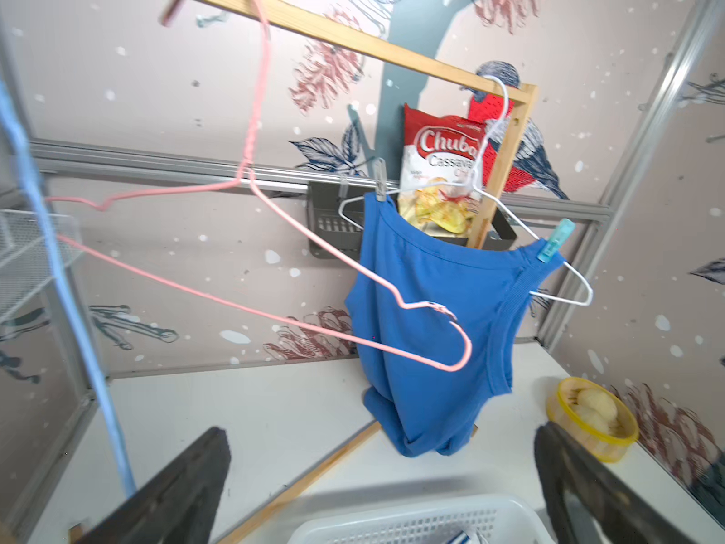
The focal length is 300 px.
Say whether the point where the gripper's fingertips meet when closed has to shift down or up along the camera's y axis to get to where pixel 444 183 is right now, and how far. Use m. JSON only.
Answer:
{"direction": "up", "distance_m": 0.206}

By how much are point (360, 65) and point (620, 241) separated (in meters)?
0.779

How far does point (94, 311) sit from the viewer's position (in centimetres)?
61.6

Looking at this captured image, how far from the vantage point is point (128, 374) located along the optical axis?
0.679 meters

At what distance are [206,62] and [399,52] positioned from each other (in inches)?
14.87

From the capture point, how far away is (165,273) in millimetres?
621

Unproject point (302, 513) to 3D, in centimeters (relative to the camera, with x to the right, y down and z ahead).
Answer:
(-9.1, 35.1, 48.7)

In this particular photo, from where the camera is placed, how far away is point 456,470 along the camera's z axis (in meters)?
0.576

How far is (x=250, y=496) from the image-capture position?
0.500m

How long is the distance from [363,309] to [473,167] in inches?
12.93

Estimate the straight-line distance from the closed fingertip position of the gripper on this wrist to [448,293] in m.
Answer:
0.370

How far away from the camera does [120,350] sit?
664 mm

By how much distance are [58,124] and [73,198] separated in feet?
0.325

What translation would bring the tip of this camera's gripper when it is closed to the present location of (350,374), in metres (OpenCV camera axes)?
(-0.031, 0.181, 0.643)

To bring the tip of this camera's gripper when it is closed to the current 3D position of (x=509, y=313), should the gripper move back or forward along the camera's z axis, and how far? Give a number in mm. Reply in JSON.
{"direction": "forward", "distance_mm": 326}

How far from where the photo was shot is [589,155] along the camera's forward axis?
72.2 centimetres

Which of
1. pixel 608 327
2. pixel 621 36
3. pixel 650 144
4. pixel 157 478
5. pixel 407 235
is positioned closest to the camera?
pixel 157 478

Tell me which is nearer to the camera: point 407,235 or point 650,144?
point 407,235

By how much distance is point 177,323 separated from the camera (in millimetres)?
675

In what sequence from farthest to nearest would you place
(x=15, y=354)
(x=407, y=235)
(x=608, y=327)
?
(x=608, y=327) → (x=15, y=354) → (x=407, y=235)

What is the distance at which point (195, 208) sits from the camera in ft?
1.904

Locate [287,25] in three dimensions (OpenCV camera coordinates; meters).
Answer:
(-0.048, -0.150, 0.198)

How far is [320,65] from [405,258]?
13.76 inches

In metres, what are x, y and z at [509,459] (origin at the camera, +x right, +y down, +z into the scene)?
(0.299, 0.352, 0.608)

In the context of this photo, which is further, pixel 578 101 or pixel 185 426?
pixel 578 101

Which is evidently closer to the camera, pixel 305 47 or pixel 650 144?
pixel 305 47

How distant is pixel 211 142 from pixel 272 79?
144 mm
